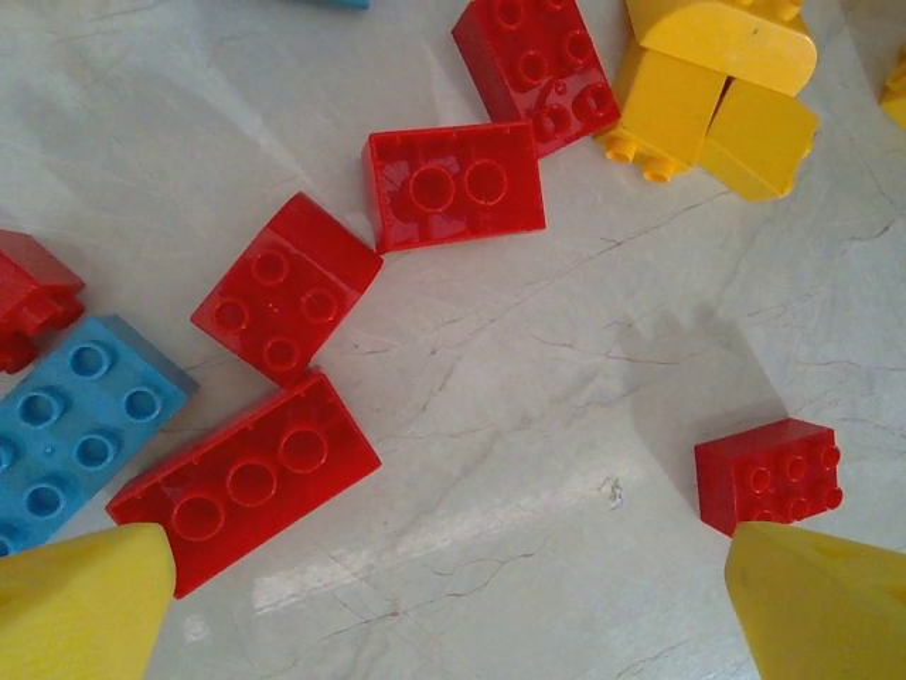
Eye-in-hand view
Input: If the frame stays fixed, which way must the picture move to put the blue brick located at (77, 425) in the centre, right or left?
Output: right
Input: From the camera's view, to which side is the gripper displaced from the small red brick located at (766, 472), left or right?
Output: left
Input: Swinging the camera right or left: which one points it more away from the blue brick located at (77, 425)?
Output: right
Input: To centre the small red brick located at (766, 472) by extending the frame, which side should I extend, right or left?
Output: right
